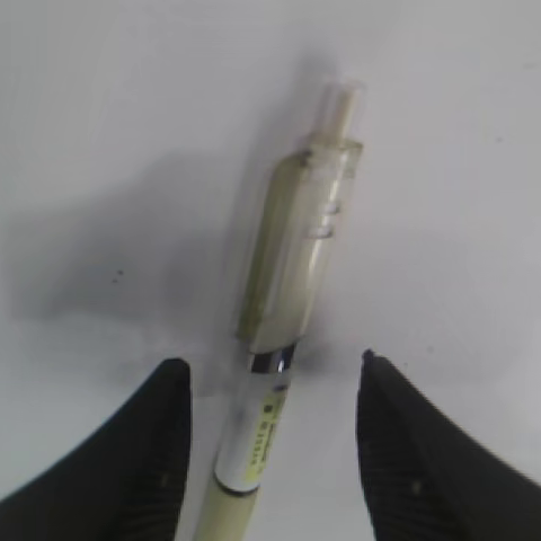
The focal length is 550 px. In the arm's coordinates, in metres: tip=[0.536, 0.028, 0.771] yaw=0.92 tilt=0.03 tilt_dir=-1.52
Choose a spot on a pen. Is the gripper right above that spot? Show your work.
Pen: at (282, 327)
Spot straight below the gripper: (274, 396)
Error right in the image: about 0.001 m
Error up in the image: about 0.016 m
Image right, in the arm's axes = (cos(yaw), sin(yaw)) = (cos(0.92), sin(0.92)) = (0.606, 0.796)
Image up, in the arm's axes = (-sin(yaw), cos(yaw)) = (-0.796, 0.606)
Move = error right * image right + error up * image up = 0.001 * (0.606, 0.796) + 0.016 * (-0.796, 0.606) = (-0.012, 0.010) m
Goal = tip + move = (0.536, 0.028) + (-0.012, 0.010) = (0.524, 0.038) m
Length of the move = sqrt((-0.012)^2 + 0.010^2) = 0.016 m
Lined up (within 0.02 m)? 0.016 < 0.02, so yes
